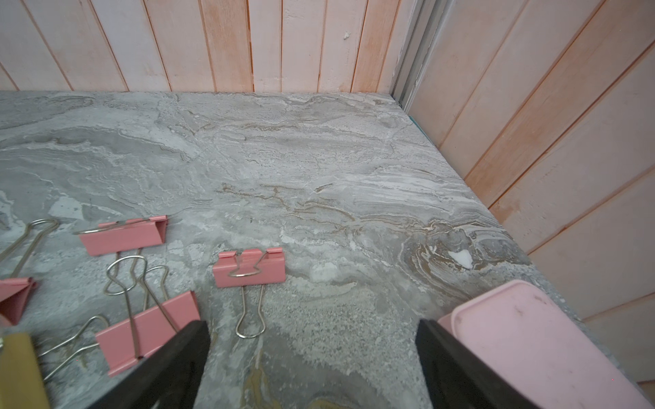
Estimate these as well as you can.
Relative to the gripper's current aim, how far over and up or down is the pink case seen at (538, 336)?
right by 14.3 cm, down by 4.9 cm

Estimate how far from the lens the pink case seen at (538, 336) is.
14.6 cm

